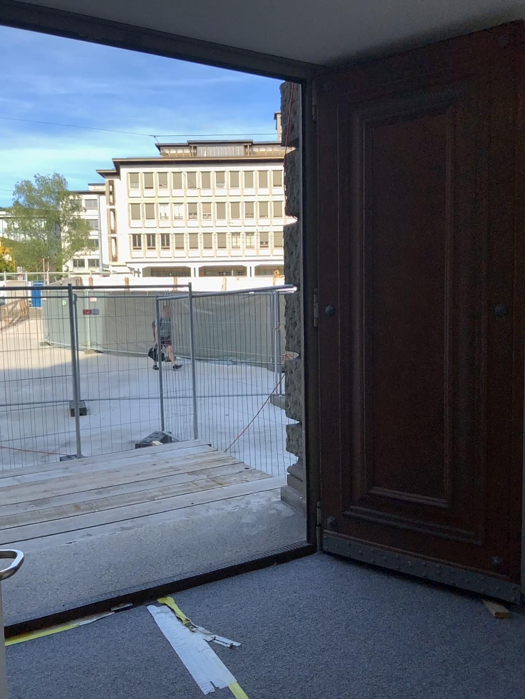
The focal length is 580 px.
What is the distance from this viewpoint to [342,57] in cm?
325

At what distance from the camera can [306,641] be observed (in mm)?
2672

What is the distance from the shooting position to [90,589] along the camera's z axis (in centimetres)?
308

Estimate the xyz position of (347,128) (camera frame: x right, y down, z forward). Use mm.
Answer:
(486, -1209, 3303)

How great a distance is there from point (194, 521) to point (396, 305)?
6.82ft

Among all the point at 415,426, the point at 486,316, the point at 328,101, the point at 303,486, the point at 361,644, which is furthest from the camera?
the point at 303,486

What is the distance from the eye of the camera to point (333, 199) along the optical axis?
3.39 m

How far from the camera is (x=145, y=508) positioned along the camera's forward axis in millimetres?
4426

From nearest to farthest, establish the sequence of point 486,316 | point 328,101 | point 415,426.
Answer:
point 486,316 < point 415,426 < point 328,101

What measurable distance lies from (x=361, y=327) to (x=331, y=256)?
457mm

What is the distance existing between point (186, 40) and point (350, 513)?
274 cm

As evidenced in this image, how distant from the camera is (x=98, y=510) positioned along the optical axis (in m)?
4.38

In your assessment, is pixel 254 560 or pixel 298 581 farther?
pixel 254 560

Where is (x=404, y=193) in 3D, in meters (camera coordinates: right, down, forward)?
(0.76, -0.79, 3.12)

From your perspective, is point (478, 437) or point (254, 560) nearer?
point (478, 437)

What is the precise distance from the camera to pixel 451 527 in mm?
3094

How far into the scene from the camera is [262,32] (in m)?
2.84

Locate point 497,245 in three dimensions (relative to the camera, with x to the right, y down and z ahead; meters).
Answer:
(1.16, -0.47, 2.86)

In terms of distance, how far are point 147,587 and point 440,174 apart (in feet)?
8.79

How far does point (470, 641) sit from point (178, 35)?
126 inches

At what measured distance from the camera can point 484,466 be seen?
9.72ft

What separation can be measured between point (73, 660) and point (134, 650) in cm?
26

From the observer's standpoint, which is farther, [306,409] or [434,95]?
[306,409]
